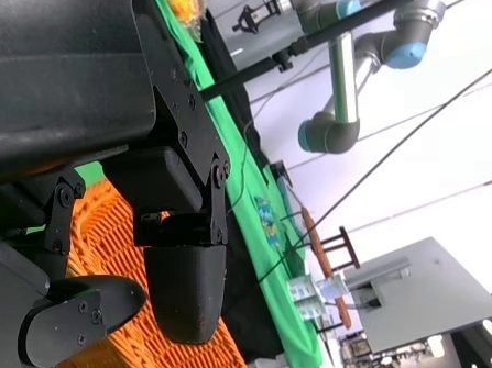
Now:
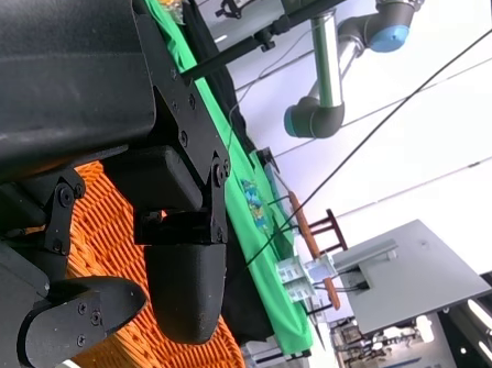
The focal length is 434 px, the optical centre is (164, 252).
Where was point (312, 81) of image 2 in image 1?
[327, 97]
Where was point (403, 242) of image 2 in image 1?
[416, 260]
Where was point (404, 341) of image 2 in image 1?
[414, 355]
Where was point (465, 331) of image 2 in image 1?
[476, 347]
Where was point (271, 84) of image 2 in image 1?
[286, 98]
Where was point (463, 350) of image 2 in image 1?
[475, 367]
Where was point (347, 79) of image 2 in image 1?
[362, 95]
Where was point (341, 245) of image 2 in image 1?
[353, 263]
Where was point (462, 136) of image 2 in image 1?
[479, 154]
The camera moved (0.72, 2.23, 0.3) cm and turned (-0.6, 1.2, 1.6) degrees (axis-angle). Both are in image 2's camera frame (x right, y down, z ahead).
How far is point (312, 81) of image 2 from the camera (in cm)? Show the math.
Same point in image 1: (327, 97)
Lens distortion: small
Corrected for the turn = (327, 97) rotated by (0.6, -1.2, -1.6) degrees = (313, 89)
Disparity in y = 89 - 81 = 8 px, too small to triangulate
Depth by eye ~ 171.0 cm
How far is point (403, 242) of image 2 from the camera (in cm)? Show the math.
Same point in image 1: (416, 260)
Lens distortion: small
Corrected for the turn = (416, 260) rotated by (0.6, -1.2, -1.6) degrees = (404, 249)
Disparity in y = 249 - 242 = 7 px, too small to triangulate
Depth by eye ~ 144.9 cm
